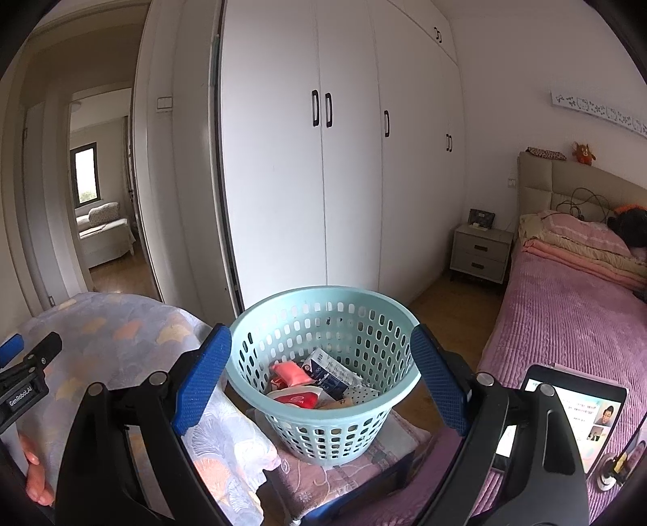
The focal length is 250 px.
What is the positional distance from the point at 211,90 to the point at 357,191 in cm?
64.4

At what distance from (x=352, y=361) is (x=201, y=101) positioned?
0.75 m

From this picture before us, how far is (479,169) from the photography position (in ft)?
5.62

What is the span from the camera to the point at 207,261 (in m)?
0.82

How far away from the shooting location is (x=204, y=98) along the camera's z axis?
19.66 inches

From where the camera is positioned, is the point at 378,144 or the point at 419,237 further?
the point at 419,237

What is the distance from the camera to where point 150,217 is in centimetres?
90.0

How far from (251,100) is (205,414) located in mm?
666

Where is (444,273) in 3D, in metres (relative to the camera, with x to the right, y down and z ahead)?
(1.042, 0.094, 1.969)

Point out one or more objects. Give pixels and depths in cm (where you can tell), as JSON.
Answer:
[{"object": "small padded stool", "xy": [344, 474], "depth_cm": 31.5}, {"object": "pink cover", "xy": [566, 324]}, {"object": "red-pink packet", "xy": [289, 374], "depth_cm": 38.5}, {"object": "nightstand", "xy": [481, 255], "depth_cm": 163.9}, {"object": "light-blue perforated basket", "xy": [324, 348], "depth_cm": 46.5}, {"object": "lit tablet", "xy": [578, 417]}]

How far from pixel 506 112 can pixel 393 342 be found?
2158 mm

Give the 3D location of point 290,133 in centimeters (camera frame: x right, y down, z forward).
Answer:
(-9.3, -37.5, 65.4)

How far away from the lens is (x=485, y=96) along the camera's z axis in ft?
4.64

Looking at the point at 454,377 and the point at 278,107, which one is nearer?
the point at 454,377

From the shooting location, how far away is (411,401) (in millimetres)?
890

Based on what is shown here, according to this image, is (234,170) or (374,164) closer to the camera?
(234,170)

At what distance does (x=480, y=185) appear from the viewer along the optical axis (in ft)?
5.78

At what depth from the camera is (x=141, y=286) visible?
2.08 metres
